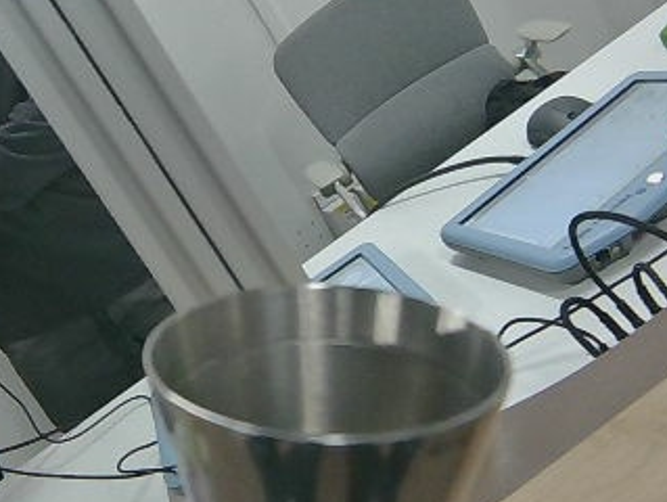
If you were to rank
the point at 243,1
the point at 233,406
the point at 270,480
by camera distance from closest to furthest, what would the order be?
the point at 270,480
the point at 233,406
the point at 243,1

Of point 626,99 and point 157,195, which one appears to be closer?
point 157,195

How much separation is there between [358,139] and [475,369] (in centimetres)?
197.3

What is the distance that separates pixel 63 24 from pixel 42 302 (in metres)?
1.068

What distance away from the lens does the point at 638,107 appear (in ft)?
3.361

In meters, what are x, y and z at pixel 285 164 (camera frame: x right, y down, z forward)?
(-0.124, -0.224, 2.503)

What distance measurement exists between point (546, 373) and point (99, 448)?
0.563 m

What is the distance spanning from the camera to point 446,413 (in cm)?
14.1

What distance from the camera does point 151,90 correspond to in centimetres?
43.7

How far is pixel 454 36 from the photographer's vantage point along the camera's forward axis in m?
2.121

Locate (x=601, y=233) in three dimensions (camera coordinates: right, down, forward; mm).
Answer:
(226, -16, 849)

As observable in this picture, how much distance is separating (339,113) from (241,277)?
1666mm

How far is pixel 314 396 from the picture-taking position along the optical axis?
5.83 inches

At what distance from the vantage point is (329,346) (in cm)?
15.1

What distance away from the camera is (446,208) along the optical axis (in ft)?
3.750

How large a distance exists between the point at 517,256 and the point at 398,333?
76.1 centimetres

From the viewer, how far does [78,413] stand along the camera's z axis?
4.866ft

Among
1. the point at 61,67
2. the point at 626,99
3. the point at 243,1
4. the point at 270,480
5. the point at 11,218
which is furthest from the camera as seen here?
the point at 243,1

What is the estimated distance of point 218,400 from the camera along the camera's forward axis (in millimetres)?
143

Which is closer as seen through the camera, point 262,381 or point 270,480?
point 270,480

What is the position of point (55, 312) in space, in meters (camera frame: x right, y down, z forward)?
(-0.416, 0.093, 1.435)

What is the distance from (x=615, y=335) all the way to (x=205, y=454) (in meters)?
0.595
